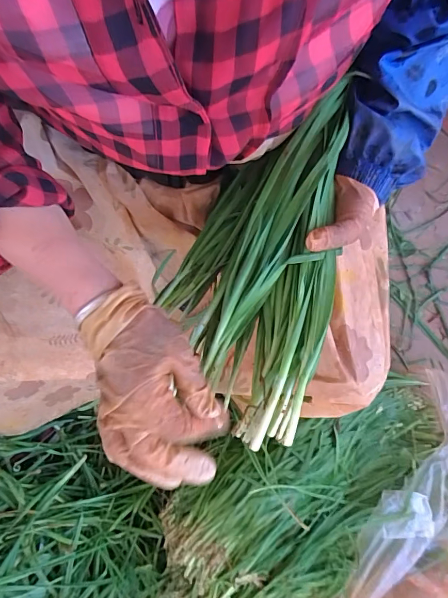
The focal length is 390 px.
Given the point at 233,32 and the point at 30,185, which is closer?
the point at 233,32

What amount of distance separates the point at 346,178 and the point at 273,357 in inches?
6.96

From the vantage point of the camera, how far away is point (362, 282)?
41.7 centimetres

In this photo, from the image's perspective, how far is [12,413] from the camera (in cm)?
61.7

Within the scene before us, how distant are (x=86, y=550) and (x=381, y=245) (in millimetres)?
694

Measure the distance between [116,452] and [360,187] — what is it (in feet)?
0.976

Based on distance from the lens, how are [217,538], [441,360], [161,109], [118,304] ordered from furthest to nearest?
1. [441,360]
2. [217,538]
3. [118,304]
4. [161,109]

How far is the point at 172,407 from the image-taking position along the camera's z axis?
0.872 feet

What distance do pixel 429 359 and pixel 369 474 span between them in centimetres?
29.3

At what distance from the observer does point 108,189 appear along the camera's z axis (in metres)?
0.392

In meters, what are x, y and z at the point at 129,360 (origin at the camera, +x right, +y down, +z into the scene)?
(-0.065, 0.043, 0.269)

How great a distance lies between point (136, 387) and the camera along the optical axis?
262 millimetres

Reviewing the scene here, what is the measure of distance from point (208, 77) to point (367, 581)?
0.787 m

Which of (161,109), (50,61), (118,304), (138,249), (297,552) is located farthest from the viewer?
(297,552)

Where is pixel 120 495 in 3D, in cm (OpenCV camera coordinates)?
(-19.6, 37.1, 73.3)

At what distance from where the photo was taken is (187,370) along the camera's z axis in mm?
279

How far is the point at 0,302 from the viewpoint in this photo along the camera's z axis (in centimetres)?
45.4

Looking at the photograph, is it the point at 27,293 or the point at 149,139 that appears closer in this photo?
the point at 149,139

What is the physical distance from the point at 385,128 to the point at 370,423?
58.9 centimetres

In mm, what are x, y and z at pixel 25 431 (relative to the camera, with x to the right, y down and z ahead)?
(-358, 239, 697)

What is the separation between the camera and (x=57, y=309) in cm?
50.5

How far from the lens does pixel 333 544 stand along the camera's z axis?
0.682 meters
